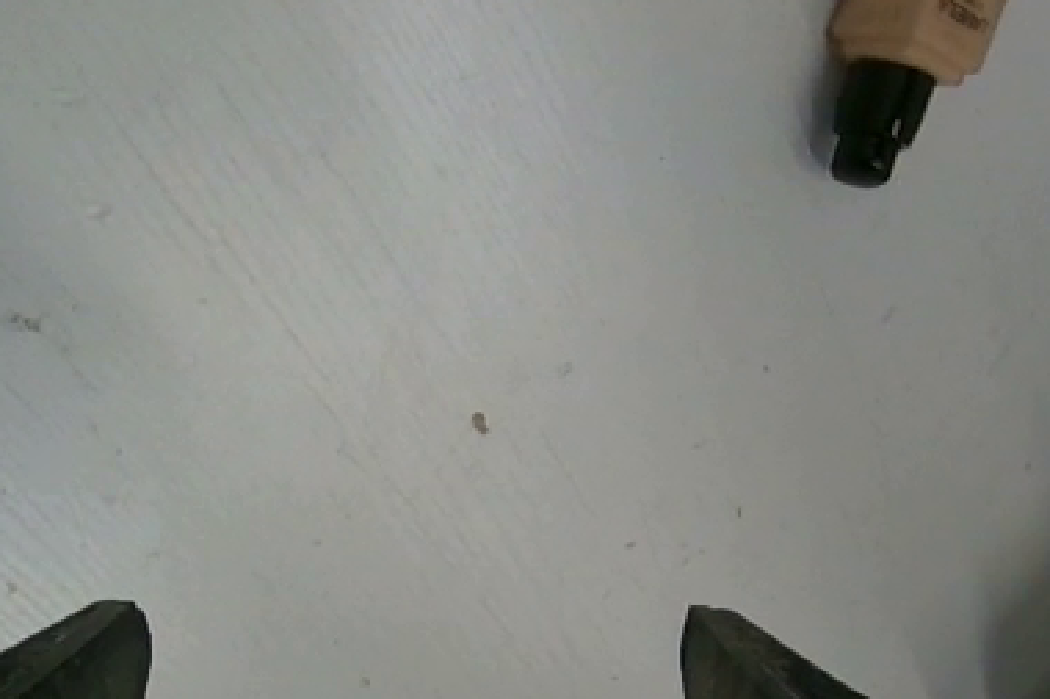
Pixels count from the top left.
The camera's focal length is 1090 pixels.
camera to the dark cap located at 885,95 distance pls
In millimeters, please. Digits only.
296
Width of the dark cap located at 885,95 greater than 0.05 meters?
nope
